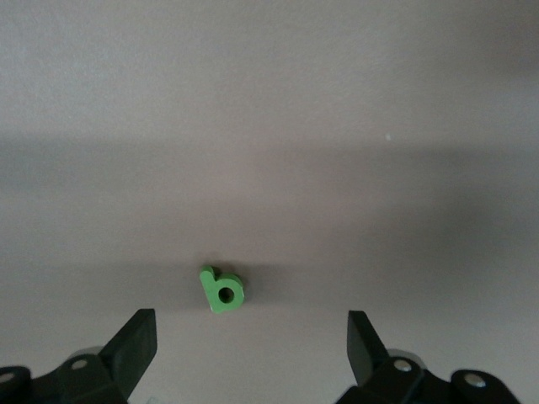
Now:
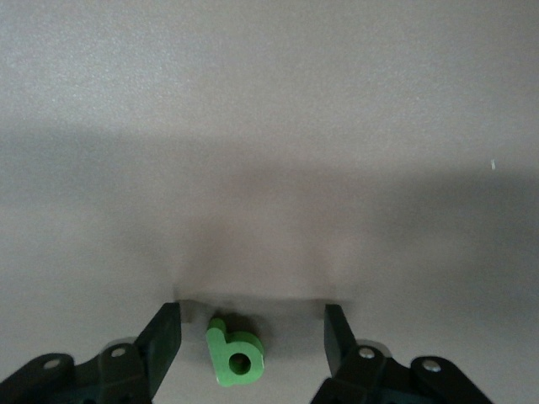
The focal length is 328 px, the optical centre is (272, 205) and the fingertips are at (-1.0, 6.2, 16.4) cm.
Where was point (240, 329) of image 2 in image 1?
[225, 271]
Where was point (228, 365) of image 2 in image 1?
[218, 297]
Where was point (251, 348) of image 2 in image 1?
[233, 283]
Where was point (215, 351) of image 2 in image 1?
[207, 287]
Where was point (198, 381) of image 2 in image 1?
[197, 312]
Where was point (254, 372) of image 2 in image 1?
[237, 300]
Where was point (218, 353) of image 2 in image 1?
[210, 288]
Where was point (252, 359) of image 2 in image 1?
[235, 291]
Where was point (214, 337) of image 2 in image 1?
[206, 278]
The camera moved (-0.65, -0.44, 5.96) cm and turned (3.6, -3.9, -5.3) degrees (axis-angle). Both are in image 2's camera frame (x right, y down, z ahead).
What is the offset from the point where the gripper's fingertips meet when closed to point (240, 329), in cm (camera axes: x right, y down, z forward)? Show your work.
Same point in image 1: (225, 271)
Lens distortion: small
With the camera's turn undone = (225, 271) rotated by (-3.6, 3.9, 5.3) degrees = (240, 288)
Parallax in y = 288 − 329 = -41 px
Pixels from centre = 288 − 205 = 83 px
Depth = (focal length × move down − pixels from centre × move ahead) ÷ parallax = (328 × (-0.44) − 83 × 5.96) ÷ (-41) = (-144.32 − 494.68) ÷ (-41) = -639 ÷ (-41) = 15.6 cm
Right of the camera = (x − centre x) × depth ÷ focal length = (240 − 272) × 15.6 ÷ 328 = -1.5 cm
Down from the camera = (y − centre y) × depth ÷ focal length = (329 − 205) × 15.6 ÷ 328 = 5.9 cm
Offset = (right, down, depth) − fingertips = (-1.5, 5.9, 15.6) − (-1.0, 6.2, 16.4) = (-0.5, -0.3, -0.8) cm
If I closed now, would that point be between the fingertips? yes
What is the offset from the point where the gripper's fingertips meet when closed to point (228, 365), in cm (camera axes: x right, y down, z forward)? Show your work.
Same point in image 1: (218, 297)
Lens distortion: small
With the camera's turn undone = (218, 297) rotated by (-3.6, 3.9, 5.3) degrees = (231, 314)
Parallax in y = 314 − 365 = -51 px
Pixels from centre = 314 − 205 = 109 px
Depth = (focal length × move down − pixels from centre × move ahead) ÷ parallax = (328 × (-0.44) − 109 × 5.96) ÷ (-51) = (-144.32 − 649.64) ÷ (-51) = -793.96 ÷ (-51) = 15.6 cm
Right of the camera = (x − centre x) × depth ÷ focal length = (228 − 272) × 15.6 ÷ 328 = -2.1 cm
Down from the camera = (y − centre y) × depth ÷ focal length = (365 − 205) × 15.6 ÷ 328 = 7.6 cm
Offset = (right, down, depth) − fingertips = (-2.1, 7.6, 15.6) − (-1.0, 6.2, 16.4) = (-1.1, 1.4, -0.8) cm
If I closed now, would that point be between the fingertips? maybe
